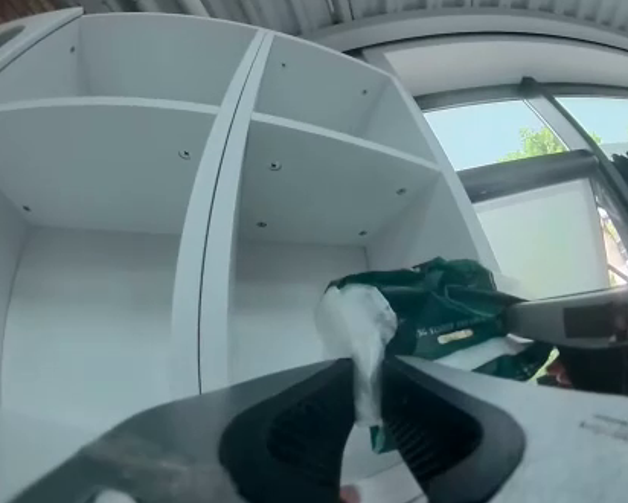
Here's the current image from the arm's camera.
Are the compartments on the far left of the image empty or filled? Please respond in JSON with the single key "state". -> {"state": "empty"}
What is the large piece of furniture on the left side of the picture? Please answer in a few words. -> A white shelving unit
Looking at this photo, what's the depth of the spot at 442,229 (inches)? -> 11 in
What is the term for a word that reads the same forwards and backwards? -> Such a word is called a palindrome.
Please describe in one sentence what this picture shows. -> A gripper holds a crumpled white and green item in front of a white shelving unit, with a window to the right.
